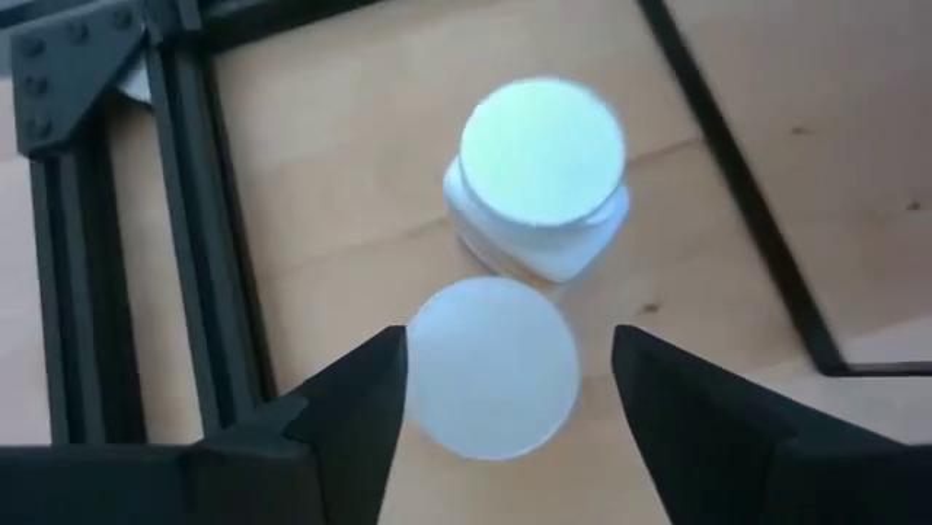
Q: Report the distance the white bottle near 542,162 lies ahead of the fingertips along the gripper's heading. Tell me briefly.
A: 0.016 m.
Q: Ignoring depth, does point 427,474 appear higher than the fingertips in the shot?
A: No.
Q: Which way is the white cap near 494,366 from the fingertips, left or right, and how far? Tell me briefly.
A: Roughly 0.004 m left.
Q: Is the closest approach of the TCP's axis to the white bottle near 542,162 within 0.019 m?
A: no
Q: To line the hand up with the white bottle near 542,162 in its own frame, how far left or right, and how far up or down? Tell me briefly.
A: It's 0.007 m right and 0.041 m up.
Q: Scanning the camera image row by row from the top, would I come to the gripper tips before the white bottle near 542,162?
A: No.
